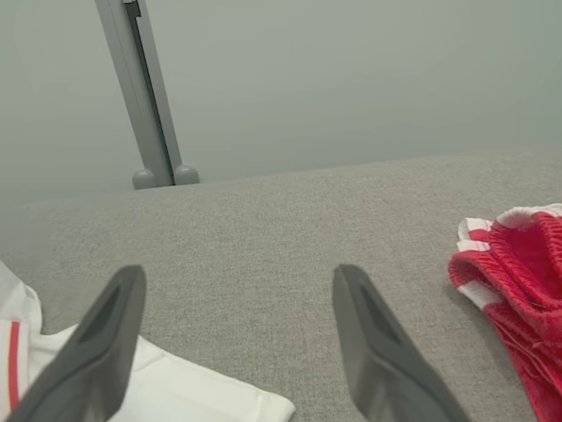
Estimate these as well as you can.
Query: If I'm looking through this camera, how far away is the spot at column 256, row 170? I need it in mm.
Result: 762
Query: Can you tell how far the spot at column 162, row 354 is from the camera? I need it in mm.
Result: 240
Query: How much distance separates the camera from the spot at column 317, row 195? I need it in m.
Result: 0.390
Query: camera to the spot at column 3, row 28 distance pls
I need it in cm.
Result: 63.3
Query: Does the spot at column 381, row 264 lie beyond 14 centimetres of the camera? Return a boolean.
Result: true
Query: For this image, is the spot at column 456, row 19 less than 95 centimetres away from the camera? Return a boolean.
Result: true
